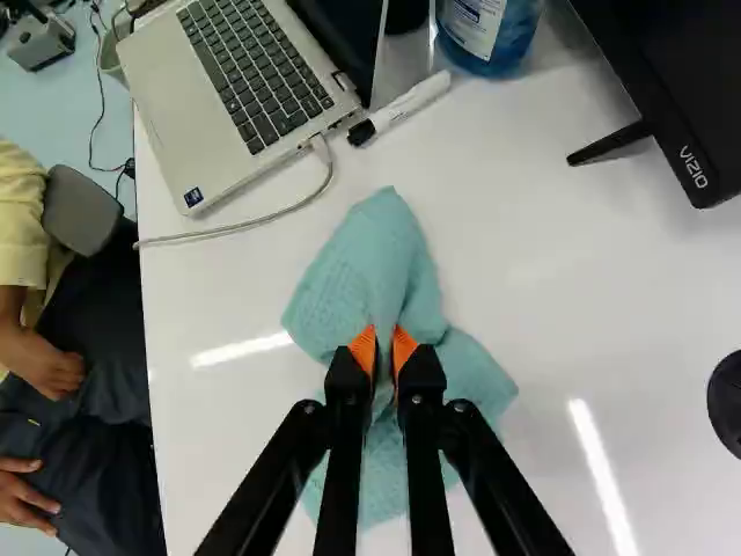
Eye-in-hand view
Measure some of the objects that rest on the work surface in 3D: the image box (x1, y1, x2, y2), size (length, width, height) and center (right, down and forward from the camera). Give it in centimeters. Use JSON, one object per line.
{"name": "white marker", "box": [347, 71, 450, 147], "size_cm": [11.8, 1.7, 1.5], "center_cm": [3.0, -16.7, 28.2]}

